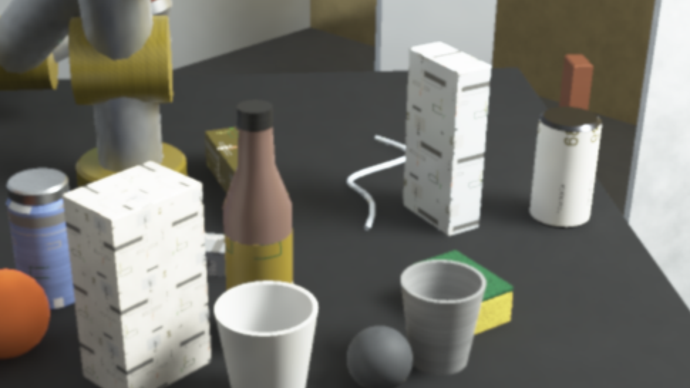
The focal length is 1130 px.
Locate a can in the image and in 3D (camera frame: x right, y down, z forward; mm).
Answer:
(565, 166), at (237, -29, 1220)

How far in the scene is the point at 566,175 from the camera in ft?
4.014

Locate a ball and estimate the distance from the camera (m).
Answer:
(379, 358), 0.942 m

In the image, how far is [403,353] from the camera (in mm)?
951

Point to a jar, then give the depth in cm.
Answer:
[41, 232], 104.4 cm

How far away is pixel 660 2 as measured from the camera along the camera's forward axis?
2.016 m

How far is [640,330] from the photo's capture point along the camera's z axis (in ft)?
3.506

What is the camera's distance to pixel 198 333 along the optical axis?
0.988 m

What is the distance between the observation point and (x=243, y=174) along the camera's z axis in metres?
0.959

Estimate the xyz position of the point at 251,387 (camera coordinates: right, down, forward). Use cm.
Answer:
(-7.7, 15.9, 91.9)

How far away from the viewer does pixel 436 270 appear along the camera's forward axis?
1.019m

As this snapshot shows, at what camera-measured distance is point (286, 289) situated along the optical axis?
957 millimetres

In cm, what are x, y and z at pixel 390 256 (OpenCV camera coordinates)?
(4.8, 6.6, 119.4)
